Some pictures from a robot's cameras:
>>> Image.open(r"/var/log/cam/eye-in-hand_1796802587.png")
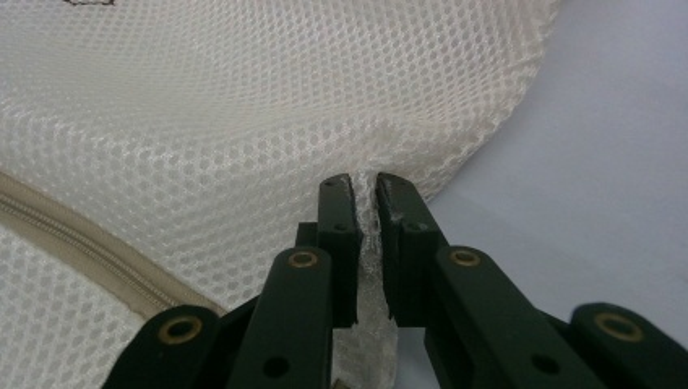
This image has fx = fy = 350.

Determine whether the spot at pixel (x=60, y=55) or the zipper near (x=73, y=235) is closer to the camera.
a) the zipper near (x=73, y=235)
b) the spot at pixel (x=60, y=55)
a) the zipper near (x=73, y=235)
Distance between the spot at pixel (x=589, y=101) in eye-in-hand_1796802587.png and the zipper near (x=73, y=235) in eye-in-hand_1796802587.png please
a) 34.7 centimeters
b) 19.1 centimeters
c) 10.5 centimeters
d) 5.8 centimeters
b) 19.1 centimeters
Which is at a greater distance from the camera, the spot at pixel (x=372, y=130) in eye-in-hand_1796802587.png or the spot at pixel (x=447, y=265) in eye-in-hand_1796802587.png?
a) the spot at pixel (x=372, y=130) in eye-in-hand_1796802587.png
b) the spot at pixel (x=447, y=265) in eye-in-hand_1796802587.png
a) the spot at pixel (x=372, y=130) in eye-in-hand_1796802587.png
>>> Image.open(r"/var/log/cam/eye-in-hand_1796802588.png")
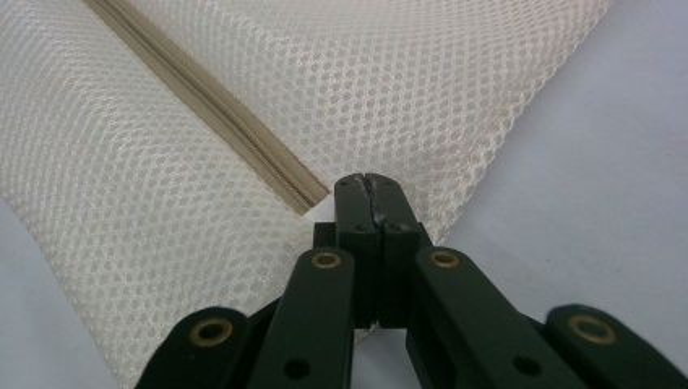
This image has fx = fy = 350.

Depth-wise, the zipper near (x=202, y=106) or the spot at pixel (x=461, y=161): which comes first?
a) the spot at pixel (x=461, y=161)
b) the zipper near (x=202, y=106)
a) the spot at pixel (x=461, y=161)
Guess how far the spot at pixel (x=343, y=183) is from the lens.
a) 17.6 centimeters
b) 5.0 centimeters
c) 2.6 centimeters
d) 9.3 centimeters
d) 9.3 centimeters
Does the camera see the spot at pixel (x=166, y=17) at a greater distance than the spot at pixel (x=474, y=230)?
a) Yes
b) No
a) Yes
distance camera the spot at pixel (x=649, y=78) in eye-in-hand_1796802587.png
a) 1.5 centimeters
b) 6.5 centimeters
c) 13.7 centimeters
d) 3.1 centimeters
c) 13.7 centimeters
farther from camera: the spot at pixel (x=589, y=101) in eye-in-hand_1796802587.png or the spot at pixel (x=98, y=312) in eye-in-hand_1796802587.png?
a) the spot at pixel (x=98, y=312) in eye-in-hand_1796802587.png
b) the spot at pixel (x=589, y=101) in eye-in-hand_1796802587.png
b) the spot at pixel (x=589, y=101) in eye-in-hand_1796802587.png
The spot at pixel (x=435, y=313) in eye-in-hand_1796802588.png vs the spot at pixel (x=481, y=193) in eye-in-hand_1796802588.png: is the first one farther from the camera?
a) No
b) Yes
a) No
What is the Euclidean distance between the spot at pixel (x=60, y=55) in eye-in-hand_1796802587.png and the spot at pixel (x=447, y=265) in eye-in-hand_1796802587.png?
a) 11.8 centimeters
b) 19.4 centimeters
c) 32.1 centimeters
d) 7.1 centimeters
b) 19.4 centimeters
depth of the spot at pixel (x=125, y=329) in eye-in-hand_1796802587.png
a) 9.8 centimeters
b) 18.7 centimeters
a) 9.8 centimeters
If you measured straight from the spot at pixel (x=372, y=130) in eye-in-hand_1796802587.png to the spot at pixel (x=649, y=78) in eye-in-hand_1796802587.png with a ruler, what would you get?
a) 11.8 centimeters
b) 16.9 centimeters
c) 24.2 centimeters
a) 11.8 centimeters
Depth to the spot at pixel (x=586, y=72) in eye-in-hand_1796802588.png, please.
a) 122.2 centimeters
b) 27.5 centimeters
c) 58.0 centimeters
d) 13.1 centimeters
d) 13.1 centimeters
